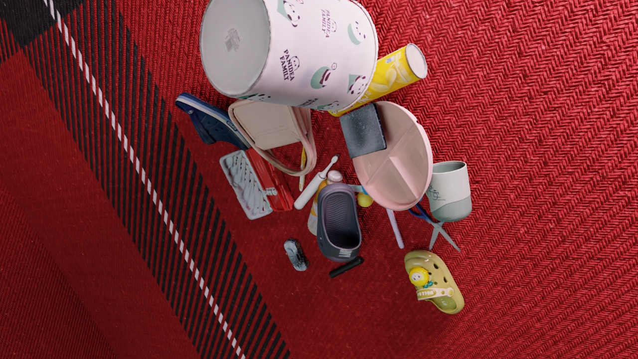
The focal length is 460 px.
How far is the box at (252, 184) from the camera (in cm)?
123.7
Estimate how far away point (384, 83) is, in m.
0.873
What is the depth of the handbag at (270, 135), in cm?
108.8
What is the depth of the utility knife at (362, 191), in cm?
103.0
